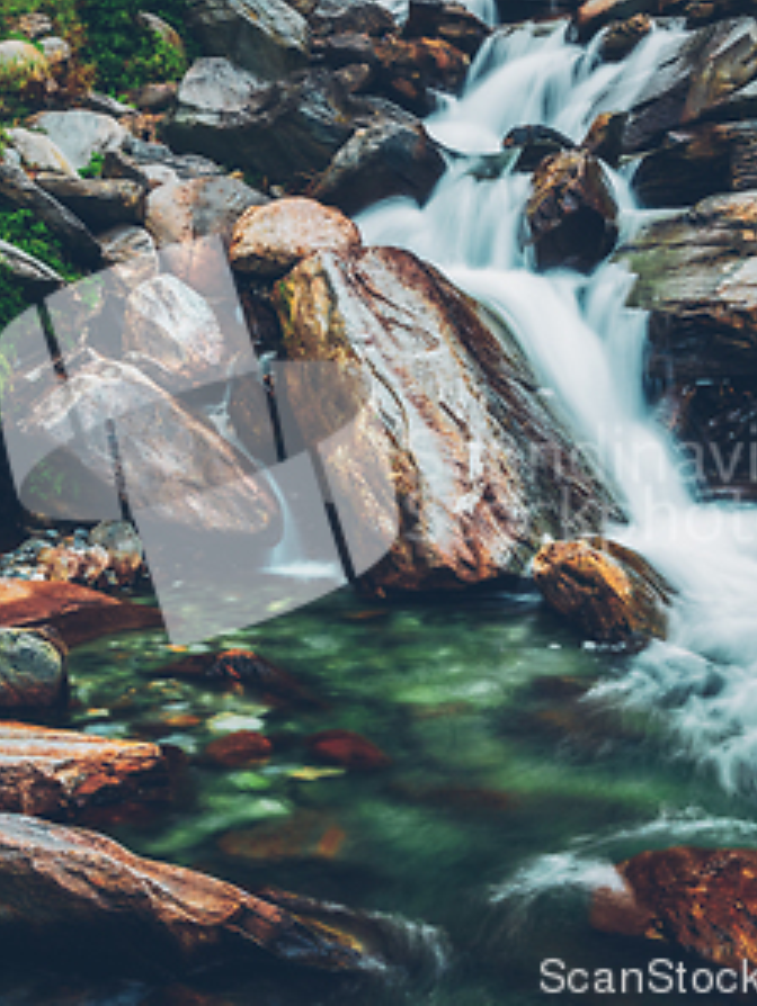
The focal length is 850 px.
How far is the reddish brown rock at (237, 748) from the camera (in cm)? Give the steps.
Opposite edges: (207, 758), (268, 739)
Real size: about 36.0 cm
Apparent size = sqrt((268 - 207)^2 + (758 - 739)^2) = 64 px
Distance from the camera = focal length * real size / apparent size = 850 * 36.0 / 64 = 478.1 cm
